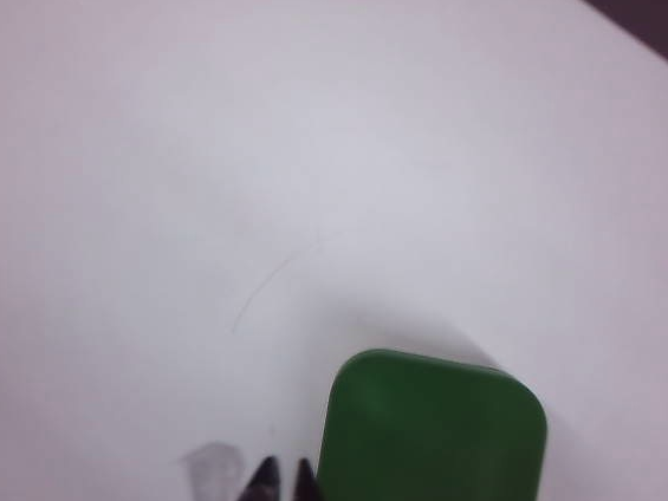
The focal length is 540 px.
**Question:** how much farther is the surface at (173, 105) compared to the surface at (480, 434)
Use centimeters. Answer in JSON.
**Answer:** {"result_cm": 7}

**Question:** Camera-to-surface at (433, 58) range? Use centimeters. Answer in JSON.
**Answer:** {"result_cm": 26}

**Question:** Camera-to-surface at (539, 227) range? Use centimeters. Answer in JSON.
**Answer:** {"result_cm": 26}

